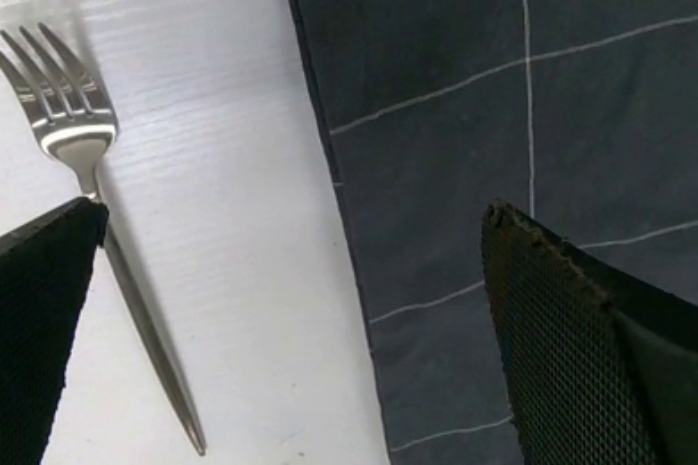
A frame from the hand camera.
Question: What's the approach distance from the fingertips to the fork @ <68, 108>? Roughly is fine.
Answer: 7 cm forward.

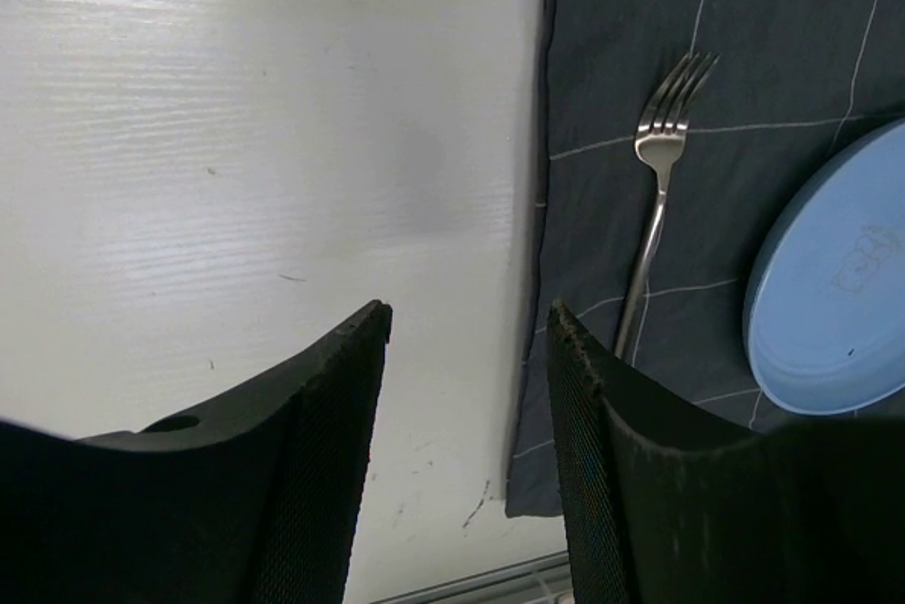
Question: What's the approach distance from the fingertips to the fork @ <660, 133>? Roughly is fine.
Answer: 13 cm forward.

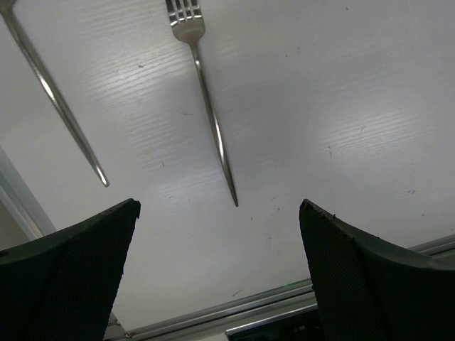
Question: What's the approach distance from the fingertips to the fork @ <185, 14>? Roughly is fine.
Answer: 16 cm forward.

